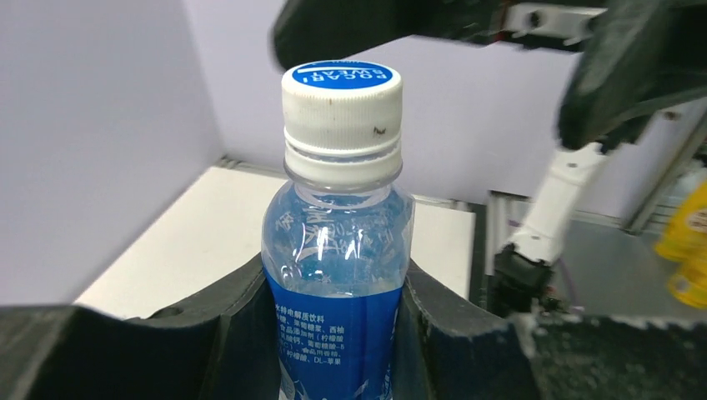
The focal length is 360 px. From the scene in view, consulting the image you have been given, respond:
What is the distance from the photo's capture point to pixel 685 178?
72.5 centimetres

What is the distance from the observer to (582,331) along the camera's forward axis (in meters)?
0.033

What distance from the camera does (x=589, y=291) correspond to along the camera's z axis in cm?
66.7

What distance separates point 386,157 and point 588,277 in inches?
30.22

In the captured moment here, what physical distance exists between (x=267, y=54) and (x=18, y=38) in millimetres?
434

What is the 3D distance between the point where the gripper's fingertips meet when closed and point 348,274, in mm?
59

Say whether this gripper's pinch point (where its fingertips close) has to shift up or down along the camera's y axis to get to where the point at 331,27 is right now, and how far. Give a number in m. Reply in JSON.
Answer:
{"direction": "up", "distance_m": 0.078}

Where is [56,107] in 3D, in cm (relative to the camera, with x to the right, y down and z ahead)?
(-47.8, -15.6, 57.7)

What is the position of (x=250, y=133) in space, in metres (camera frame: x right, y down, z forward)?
(-0.275, -0.193, 0.982)

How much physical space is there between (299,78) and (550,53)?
0.730 metres

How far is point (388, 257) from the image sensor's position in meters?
0.096

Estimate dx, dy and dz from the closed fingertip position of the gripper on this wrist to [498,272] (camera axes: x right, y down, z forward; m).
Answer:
(0.246, 0.095, 0.439)

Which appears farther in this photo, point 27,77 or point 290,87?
point 27,77

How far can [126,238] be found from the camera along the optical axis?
76.5cm

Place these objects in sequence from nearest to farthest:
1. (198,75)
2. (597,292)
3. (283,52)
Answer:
(283,52) → (597,292) → (198,75)

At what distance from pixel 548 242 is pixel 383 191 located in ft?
1.669

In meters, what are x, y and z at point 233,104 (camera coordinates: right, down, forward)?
(-0.306, -0.260, 0.937)

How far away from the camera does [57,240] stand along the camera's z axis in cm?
62.4

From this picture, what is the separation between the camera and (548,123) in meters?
0.736

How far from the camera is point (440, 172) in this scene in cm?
88.4

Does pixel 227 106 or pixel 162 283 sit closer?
pixel 162 283

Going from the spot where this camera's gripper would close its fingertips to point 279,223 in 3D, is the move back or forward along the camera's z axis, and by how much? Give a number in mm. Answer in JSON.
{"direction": "back", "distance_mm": 53}

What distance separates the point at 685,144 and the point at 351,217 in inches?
32.81

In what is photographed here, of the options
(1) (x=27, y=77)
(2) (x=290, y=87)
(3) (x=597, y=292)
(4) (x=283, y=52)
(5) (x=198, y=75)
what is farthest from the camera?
(5) (x=198, y=75)

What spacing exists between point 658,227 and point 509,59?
19.27 inches

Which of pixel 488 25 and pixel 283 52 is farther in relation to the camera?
pixel 488 25

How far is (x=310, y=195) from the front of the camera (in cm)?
9.2
